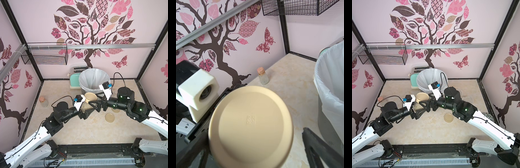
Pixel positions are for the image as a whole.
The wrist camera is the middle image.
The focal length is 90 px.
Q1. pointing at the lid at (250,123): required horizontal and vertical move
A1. 7 millimetres left / 10 millimetres up.

